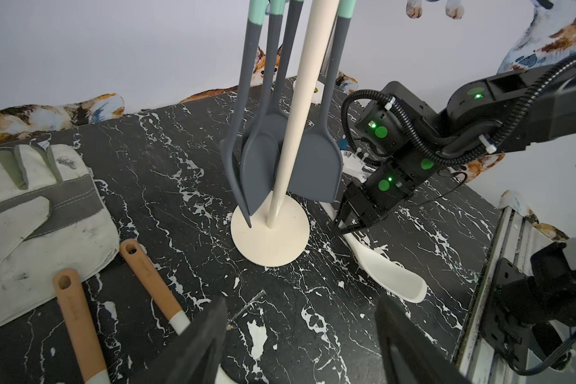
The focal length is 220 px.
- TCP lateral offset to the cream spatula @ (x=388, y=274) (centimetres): right: 14
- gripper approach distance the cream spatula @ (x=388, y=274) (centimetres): 19
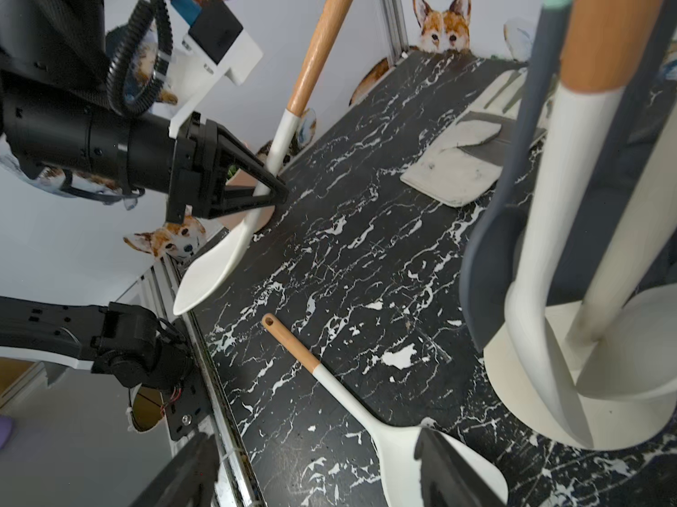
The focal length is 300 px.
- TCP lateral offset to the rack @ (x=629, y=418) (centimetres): right: 26
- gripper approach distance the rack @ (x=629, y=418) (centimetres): 11
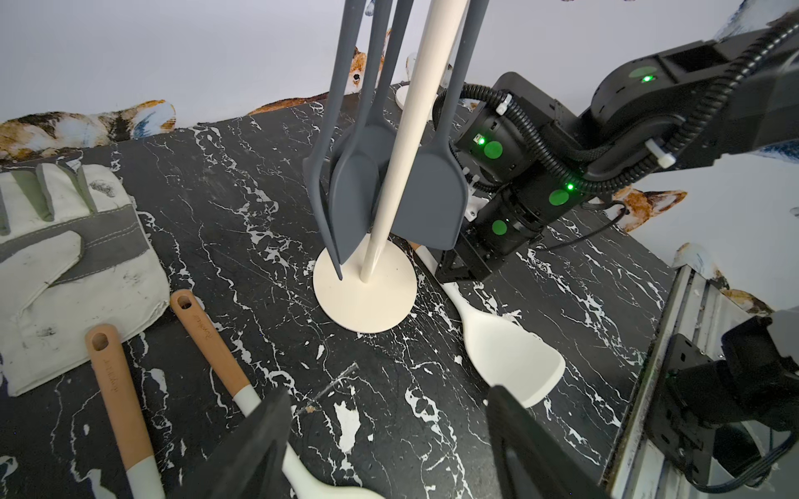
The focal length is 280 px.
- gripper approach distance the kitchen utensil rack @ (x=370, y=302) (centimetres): 22
